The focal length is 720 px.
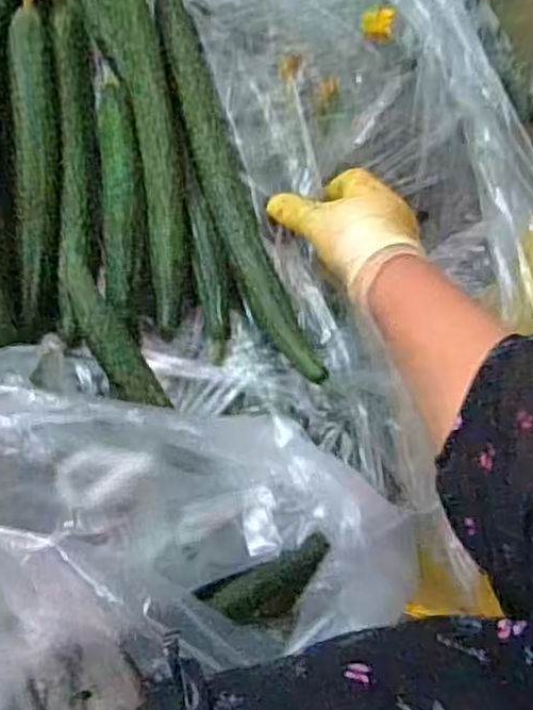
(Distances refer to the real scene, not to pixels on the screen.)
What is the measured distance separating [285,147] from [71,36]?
0.654 feet

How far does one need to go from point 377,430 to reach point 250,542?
0.172m

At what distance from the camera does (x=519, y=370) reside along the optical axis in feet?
1.328

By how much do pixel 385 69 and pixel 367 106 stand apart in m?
0.030

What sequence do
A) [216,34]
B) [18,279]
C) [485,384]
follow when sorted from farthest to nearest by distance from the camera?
[216,34]
[18,279]
[485,384]

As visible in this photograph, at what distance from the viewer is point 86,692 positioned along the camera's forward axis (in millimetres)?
442

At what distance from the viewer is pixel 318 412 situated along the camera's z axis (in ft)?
1.876

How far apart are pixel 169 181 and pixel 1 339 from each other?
178 millimetres

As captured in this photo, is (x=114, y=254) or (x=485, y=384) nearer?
(x=485, y=384)

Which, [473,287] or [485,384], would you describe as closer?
[485,384]

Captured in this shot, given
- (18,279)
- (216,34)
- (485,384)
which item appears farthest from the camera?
(216,34)

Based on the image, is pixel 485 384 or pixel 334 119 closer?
pixel 485 384

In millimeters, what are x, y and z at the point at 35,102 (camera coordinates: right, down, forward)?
(-181, -193, 579)

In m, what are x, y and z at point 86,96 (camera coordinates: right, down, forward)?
(-0.150, -0.210, 0.619)

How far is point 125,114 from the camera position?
0.595 metres

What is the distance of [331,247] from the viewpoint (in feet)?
1.784

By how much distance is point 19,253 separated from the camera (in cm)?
54.9

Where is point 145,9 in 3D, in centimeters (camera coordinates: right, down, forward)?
(-9.3, -25.3, 57.0)

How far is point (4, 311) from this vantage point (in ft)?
1.738

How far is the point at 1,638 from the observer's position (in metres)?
0.440

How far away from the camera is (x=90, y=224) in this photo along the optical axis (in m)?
0.590

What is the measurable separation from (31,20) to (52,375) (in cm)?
29.0

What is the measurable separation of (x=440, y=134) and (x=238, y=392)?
287 millimetres
